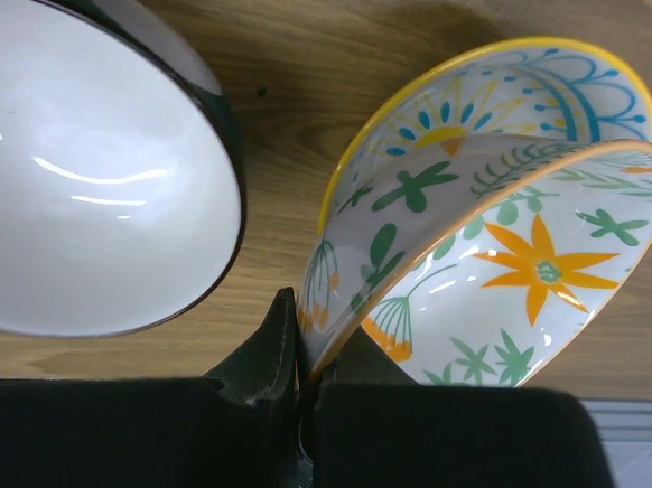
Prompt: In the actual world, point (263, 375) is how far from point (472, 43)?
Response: roughly 6.0 inches

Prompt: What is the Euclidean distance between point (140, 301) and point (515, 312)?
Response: Straight line: 5.4 inches.

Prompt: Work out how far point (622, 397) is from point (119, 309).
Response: The distance is about 16.9 inches.

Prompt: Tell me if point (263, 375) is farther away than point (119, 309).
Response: No

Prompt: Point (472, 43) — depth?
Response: I'd estimate 6.6 inches.

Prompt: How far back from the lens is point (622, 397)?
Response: 15.3 inches, roughly.

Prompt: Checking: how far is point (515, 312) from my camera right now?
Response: 6.4 inches, roughly.

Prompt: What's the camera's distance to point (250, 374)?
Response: Roughly 3.1 inches.

